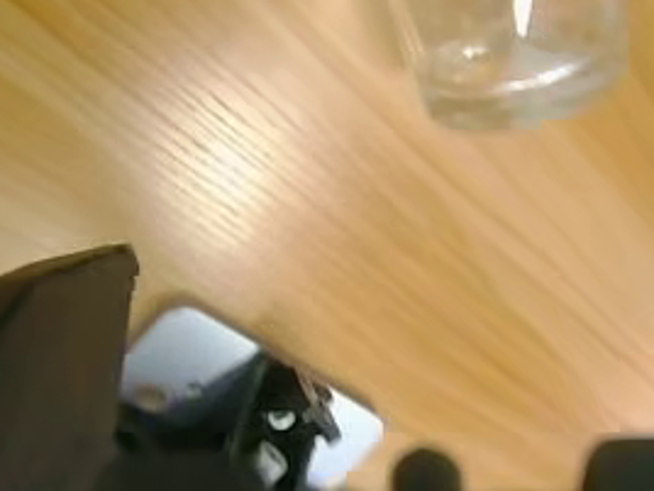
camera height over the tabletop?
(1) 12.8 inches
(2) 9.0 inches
2
